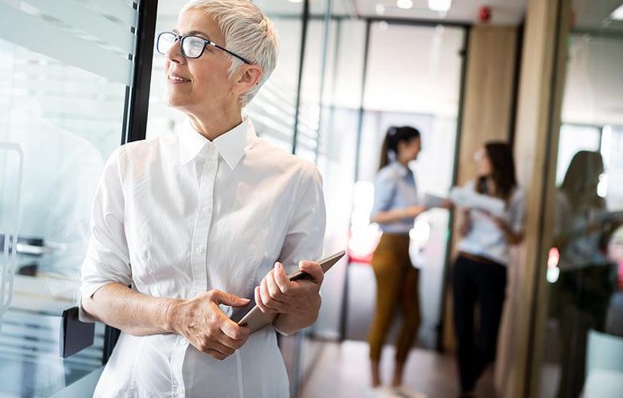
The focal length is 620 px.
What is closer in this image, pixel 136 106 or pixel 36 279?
pixel 36 279

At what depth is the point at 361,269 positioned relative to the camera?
617 cm

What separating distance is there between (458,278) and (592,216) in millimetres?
1284

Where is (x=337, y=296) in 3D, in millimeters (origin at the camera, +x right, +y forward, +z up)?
(237, 5674, -895)

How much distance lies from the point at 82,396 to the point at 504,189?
3.24 metres

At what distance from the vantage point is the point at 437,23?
586cm

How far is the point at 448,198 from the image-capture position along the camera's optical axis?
4.22 meters

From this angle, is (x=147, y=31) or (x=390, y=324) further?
(x=390, y=324)

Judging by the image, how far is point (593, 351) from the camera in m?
2.84

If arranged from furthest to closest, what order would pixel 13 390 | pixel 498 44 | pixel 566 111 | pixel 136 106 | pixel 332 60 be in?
pixel 498 44, pixel 332 60, pixel 566 111, pixel 136 106, pixel 13 390

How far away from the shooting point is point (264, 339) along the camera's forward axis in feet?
4.40

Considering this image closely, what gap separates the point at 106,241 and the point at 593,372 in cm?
246

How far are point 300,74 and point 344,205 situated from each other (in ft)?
7.93

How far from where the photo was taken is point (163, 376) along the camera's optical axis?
124 cm

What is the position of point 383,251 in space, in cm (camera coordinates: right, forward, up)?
(50, 424, -36)

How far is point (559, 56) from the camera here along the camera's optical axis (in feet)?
12.9

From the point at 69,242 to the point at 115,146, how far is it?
0.27 m

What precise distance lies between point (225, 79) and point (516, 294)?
3738mm

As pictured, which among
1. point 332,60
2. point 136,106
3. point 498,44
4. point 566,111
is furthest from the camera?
point 498,44

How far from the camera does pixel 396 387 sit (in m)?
4.25

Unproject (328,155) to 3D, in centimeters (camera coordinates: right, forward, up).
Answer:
(14, 483, 34)

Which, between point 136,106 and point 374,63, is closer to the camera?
point 136,106

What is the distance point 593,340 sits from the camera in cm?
284
